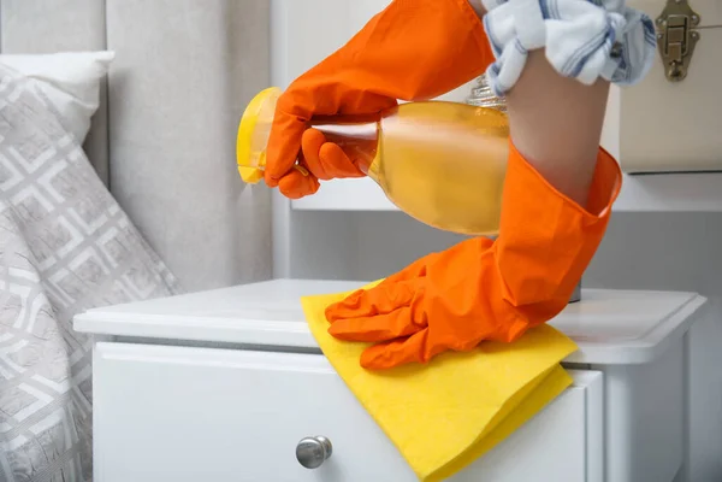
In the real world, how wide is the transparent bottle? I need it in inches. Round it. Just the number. 4
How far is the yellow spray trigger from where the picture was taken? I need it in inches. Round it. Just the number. 46
